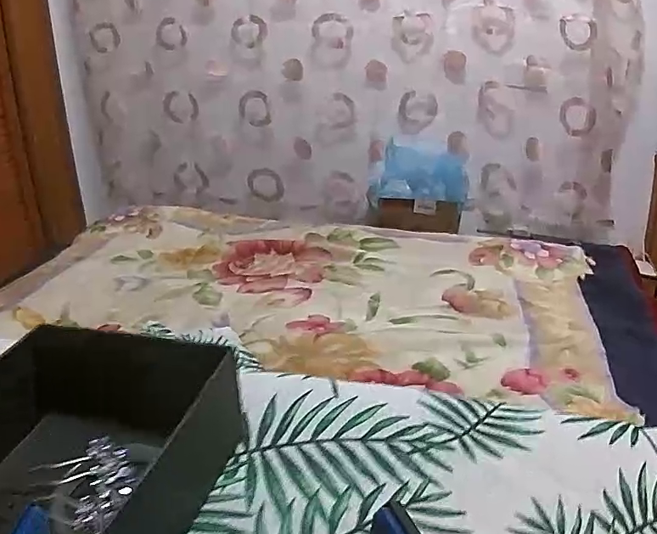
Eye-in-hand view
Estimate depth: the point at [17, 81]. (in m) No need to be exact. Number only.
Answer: 1.2
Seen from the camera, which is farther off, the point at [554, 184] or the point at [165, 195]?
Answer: point at [165, 195]
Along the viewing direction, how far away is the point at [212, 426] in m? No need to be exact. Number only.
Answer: 0.2
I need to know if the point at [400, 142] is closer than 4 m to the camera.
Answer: Yes
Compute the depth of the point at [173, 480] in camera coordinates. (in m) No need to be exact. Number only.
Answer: 0.2
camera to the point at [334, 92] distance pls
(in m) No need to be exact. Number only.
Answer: 2.0
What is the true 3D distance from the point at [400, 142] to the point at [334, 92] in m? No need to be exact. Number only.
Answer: 0.3
